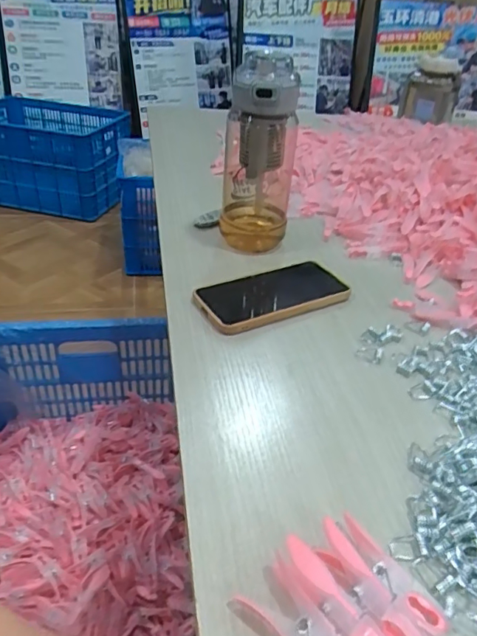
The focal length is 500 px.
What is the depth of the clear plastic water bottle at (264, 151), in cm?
57.2
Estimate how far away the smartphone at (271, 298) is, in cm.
52.7
